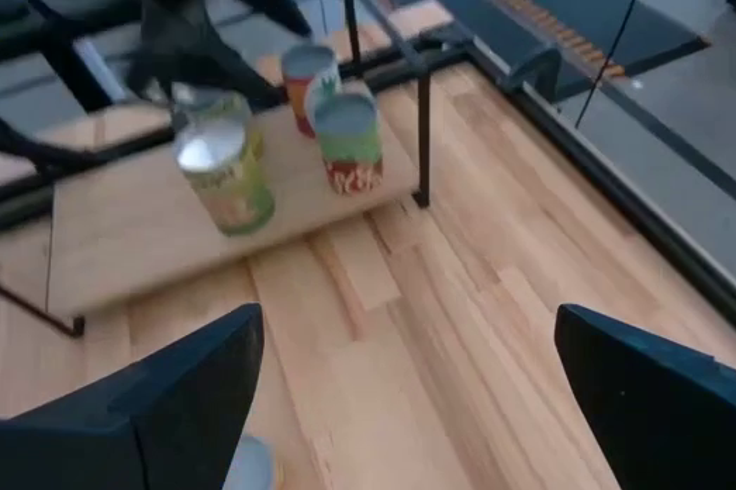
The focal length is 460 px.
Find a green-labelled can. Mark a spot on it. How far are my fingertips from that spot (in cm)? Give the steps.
Where the fingertips would meet: pixel (417, 321), depth: about 10.9 cm
Green-labelled can: pixel (346, 133), depth: about 42.2 cm
Ahead = object depth - fingertip depth = 42.2 - 10.9 = 31.3 cm
Right of the fingertips: about -3.5 cm
Down from the fingertips: about -12.0 cm
Straight-line distance = sqrt(ahead^2 + right^2 + down^2) = sqrt(31.3^2 + (-3.5)^2 + (-12.0)^2) = 33.7 cm
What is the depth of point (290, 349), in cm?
44.1
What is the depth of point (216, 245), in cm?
46.5
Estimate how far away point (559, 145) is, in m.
0.549
